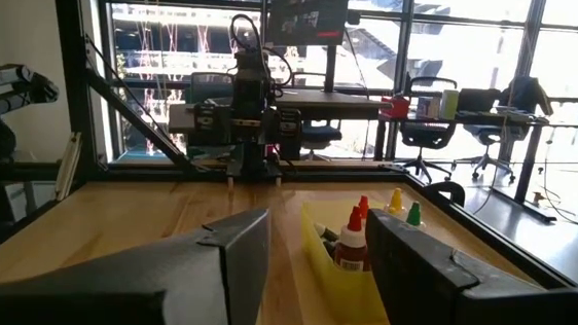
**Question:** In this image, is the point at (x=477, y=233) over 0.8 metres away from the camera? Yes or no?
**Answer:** No.

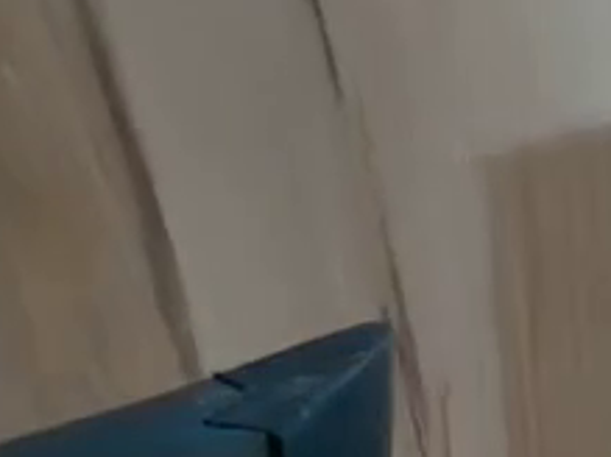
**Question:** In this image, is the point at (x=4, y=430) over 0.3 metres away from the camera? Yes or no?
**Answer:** No.

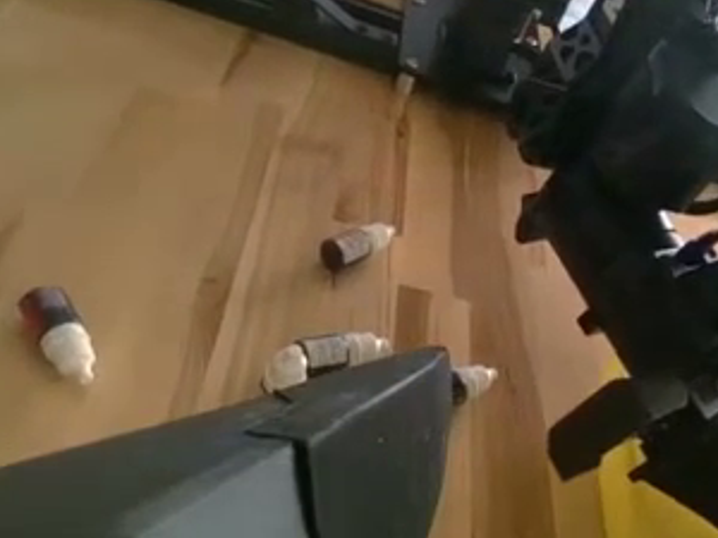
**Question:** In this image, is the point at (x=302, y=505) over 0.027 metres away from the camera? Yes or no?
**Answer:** Yes.

